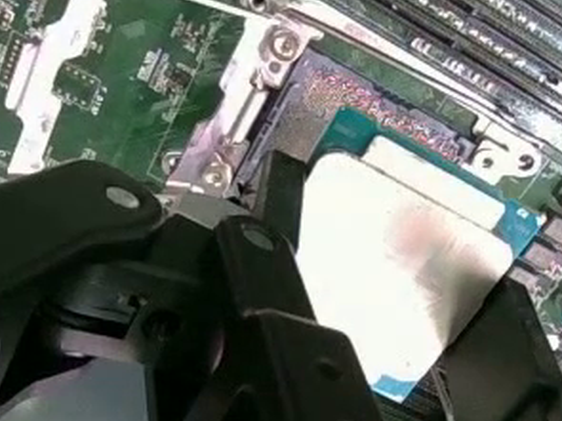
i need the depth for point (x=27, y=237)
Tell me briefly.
The estimated depth of point (x=27, y=237) from the camera is 9.3 centimetres.
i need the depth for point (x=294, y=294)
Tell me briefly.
The estimated depth of point (x=294, y=294) from the camera is 10.3 centimetres.
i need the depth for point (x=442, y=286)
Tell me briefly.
The estimated depth of point (x=442, y=286) from the camera is 15.2 centimetres.
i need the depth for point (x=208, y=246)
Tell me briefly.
The estimated depth of point (x=208, y=246) from the camera is 11.6 centimetres.
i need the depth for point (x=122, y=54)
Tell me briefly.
The estimated depth of point (x=122, y=54) from the camera is 23.3 centimetres.
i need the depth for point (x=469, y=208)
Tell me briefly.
The estimated depth of point (x=469, y=208) from the camera is 14.5 centimetres.
